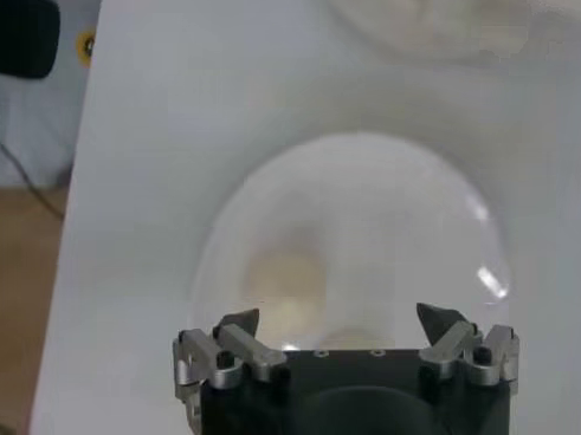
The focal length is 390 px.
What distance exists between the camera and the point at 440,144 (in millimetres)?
403

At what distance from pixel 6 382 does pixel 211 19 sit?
1.108 metres

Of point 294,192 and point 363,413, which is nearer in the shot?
point 363,413

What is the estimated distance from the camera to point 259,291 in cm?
36.8

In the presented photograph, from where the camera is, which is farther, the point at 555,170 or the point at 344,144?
the point at 555,170

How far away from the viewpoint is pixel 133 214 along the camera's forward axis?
14.07 inches

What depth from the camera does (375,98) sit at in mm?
393

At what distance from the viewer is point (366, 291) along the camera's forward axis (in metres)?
0.385

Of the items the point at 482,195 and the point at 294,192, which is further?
the point at 482,195

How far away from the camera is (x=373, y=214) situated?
38.5 centimetres

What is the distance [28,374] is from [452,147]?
1.159 m

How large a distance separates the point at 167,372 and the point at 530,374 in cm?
39.2

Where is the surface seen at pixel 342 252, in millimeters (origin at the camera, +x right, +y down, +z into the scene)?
(52, 34, 381)

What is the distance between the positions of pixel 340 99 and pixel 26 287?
101.8 centimetres

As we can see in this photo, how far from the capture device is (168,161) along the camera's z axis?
36.3 centimetres

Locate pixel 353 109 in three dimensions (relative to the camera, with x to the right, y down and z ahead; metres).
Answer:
(0.064, -0.108, 0.389)

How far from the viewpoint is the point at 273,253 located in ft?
1.210

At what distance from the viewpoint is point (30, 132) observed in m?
0.831

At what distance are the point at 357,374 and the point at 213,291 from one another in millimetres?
225

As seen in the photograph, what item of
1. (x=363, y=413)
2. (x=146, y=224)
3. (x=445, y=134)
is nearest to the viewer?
(x=363, y=413)

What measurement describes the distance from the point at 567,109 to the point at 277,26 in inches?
13.47

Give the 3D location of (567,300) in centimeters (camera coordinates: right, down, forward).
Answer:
(32.3, 9.7, 42.5)

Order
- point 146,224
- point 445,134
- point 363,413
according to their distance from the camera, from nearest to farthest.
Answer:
point 363,413 < point 146,224 < point 445,134
